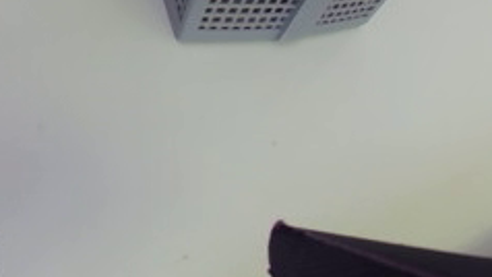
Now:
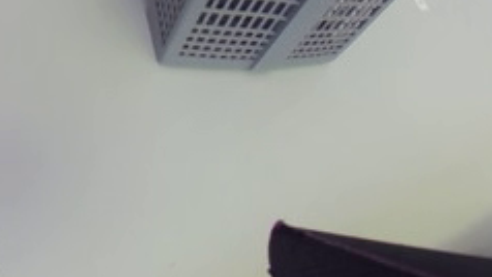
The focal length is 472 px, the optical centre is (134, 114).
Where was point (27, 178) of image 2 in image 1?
[30, 166]
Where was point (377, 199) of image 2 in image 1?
[417, 183]
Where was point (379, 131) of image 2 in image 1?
[418, 107]
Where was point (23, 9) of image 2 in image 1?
out of view
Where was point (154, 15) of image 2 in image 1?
out of view
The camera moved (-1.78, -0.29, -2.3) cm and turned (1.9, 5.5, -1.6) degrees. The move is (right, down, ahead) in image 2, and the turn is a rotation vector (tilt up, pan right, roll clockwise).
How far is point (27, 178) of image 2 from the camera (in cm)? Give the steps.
Match in image 1: (30, 166)
Lens distortion: small
With the camera's turn undone = (30, 166) rotated by (-1.9, -5.5, 1.6) degrees = (-21, 180)
Parallax in x = -21 − 27 = -48 px
Pixels from centre = -21 − 134 = -155 px
Depth = (focal length × move right − pixels from centre × move ahead) / parallax = (472 × (-1.78) − (-155) × (-2.3)) / (-48) = (-840.16 − 356.5) / (-48) = -1196.66 / (-48) = 24.9 cm
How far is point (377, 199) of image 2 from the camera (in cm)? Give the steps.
Match in image 1: (417, 183)
Lens distortion: too large to triangulate
Depth ≈ 29.2 cm
